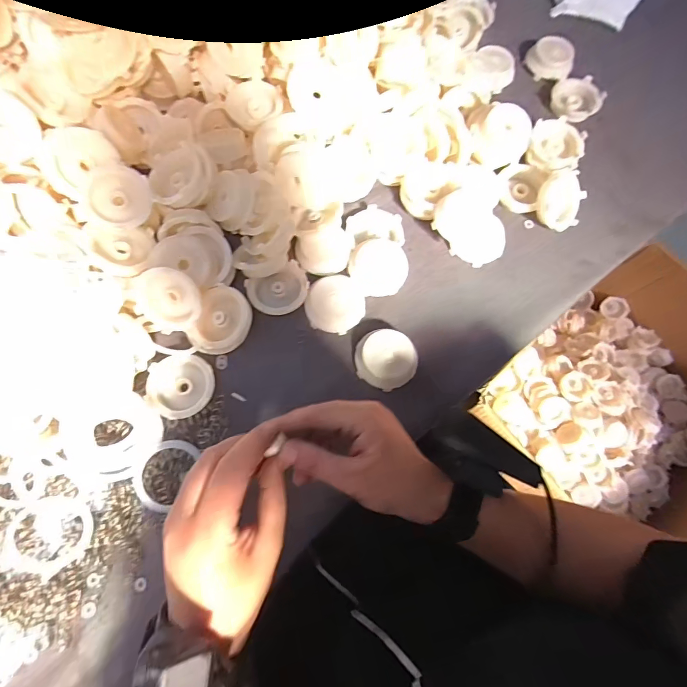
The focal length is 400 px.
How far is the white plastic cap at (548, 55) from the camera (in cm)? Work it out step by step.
Endpoints: (524, 57), (574, 57)
True size ≈ 5.9 cm
Size in pixels = 574 − 524 = 50 px
Distance from the camera = focal length × true size / size in pixels = 400 × 5.9 / 50 = 47.2 cm
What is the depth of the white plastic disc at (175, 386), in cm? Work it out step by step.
Endpoints: (145, 385), (215, 385)
True size ≈ 5.9 cm
Size in pixels = 215 − 145 = 70 px
Distance from the camera = focal length × true size / size in pixels = 400 × 5.9 / 70 = 33.7 cm
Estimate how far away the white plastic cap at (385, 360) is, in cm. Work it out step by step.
Endpoints: (353, 359), (418, 359)
True size ≈ 5.7 cm
Size in pixels = 418 − 353 = 65 px
Distance from the camera = focal length × true size / size in pixels = 400 × 5.7 / 65 = 35.1 cm
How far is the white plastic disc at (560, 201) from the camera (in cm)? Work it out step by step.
Endpoints: (560, 170), (560, 232)
True size ≈ 6.1 cm
Size in pixels = 232 − 170 = 62 px
Distance from the camera = focal length × true size / size in pixels = 400 × 6.1 / 62 = 39.4 cm
